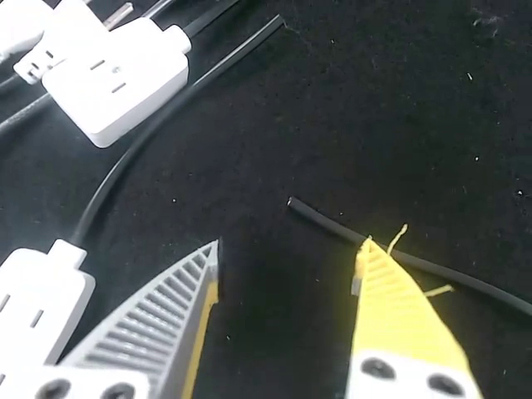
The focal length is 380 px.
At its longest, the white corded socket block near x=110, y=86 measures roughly 5.6 centimetres.
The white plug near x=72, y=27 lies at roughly 15.0 centimetres from the camera.
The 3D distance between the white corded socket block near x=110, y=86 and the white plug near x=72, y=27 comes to 3.3 centimetres.
